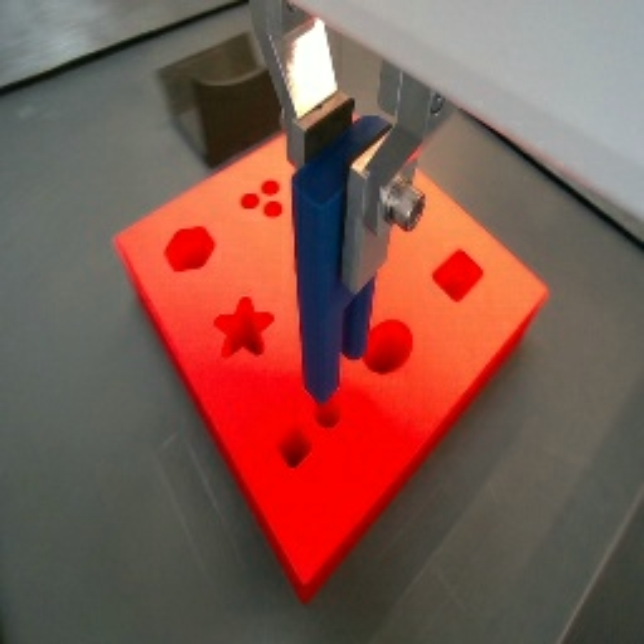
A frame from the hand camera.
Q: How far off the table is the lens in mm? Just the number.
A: 260
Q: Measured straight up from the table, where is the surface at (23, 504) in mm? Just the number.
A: 0
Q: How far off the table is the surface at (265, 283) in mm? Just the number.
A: 50
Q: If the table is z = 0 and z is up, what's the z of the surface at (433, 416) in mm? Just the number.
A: 49
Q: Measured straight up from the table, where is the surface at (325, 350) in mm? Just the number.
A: 128
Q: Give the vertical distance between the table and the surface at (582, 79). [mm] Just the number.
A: 231
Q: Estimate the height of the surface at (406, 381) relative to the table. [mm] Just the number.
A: 49
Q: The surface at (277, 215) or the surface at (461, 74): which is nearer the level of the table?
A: surface at (277, 215)
